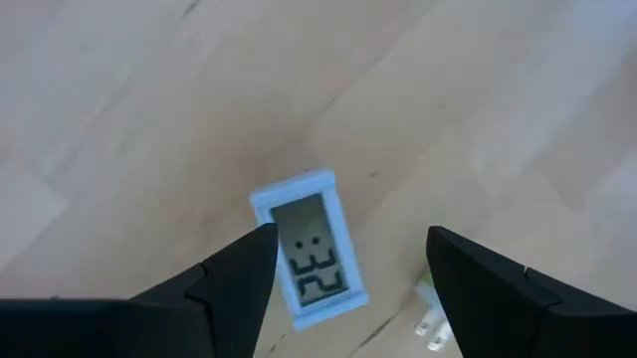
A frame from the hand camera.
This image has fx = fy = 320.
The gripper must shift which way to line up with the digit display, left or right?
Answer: left
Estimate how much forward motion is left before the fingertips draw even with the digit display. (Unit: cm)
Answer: around 2.6 cm
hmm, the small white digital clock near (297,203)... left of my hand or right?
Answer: left
